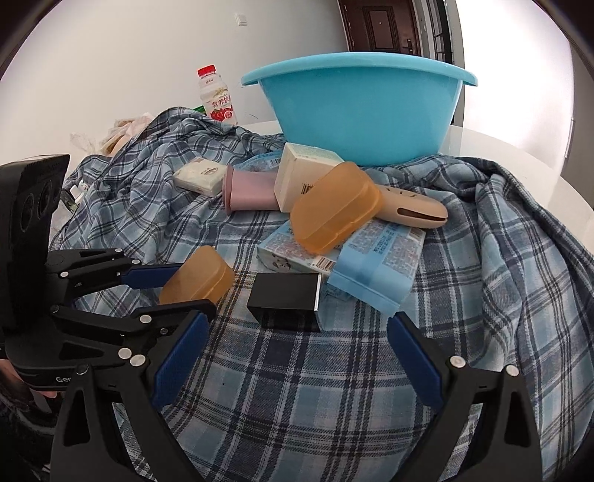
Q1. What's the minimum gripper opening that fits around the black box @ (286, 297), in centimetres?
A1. 4.1 cm

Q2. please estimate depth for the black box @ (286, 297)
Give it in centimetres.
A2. 12.6 cm

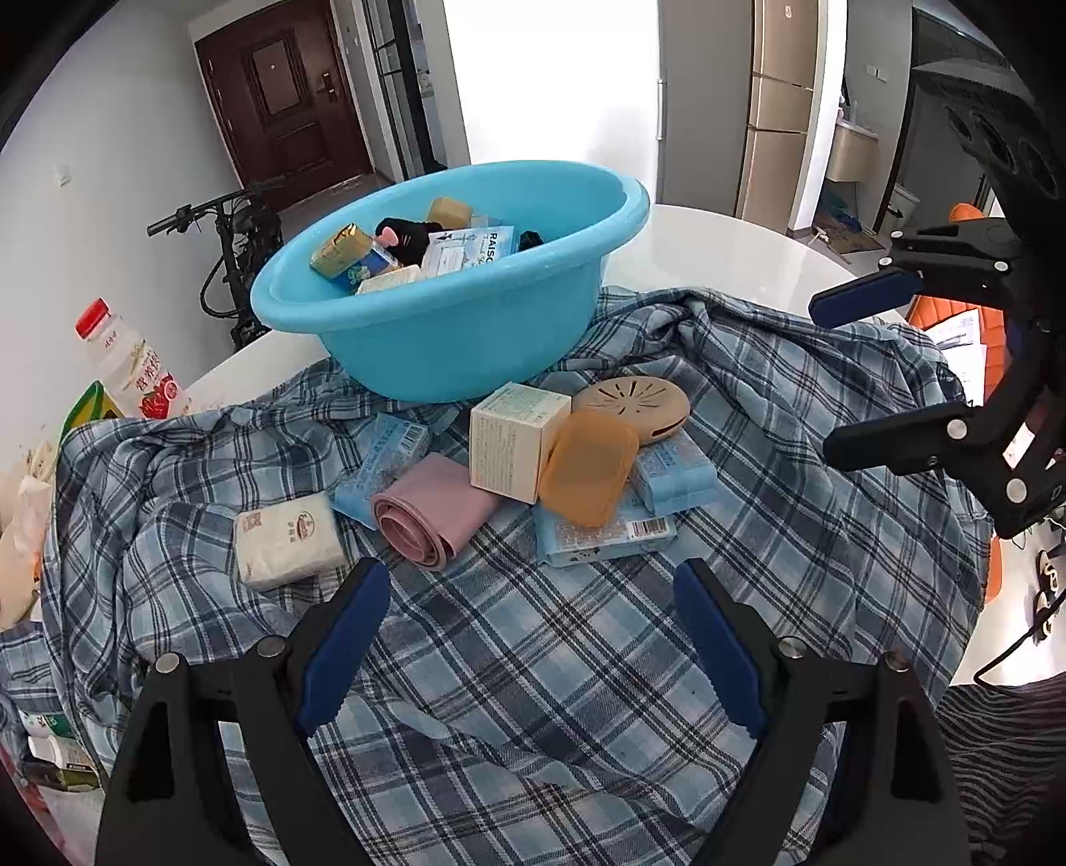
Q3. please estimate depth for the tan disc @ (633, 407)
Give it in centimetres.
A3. 25.0 cm

